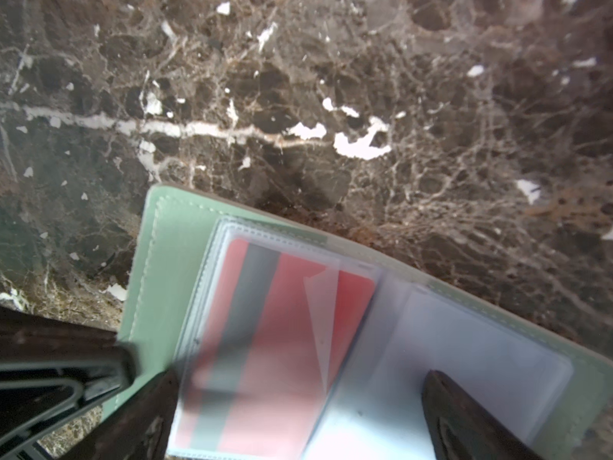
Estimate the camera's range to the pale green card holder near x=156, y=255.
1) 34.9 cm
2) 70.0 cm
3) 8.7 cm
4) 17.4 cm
3) 8.7 cm
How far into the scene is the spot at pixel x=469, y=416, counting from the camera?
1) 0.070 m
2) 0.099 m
1) 0.070 m
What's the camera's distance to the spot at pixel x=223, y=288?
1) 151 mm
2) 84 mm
2) 84 mm
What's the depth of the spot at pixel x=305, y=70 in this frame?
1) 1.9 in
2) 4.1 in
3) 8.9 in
2) 4.1 in
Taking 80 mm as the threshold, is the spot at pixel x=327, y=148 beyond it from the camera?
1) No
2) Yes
2) Yes
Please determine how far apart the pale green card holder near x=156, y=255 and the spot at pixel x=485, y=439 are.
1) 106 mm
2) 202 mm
1) 106 mm
